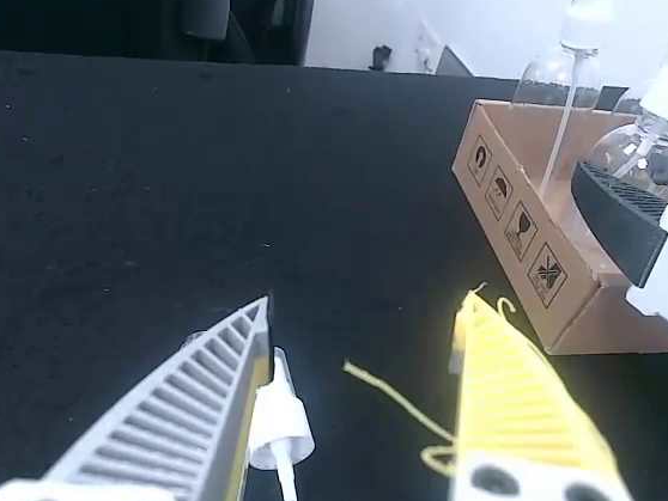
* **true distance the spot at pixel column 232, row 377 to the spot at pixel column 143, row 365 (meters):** 0.134
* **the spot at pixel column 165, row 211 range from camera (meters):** 0.295
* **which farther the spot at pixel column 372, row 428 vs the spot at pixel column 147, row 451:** spot at pixel column 372, row 428
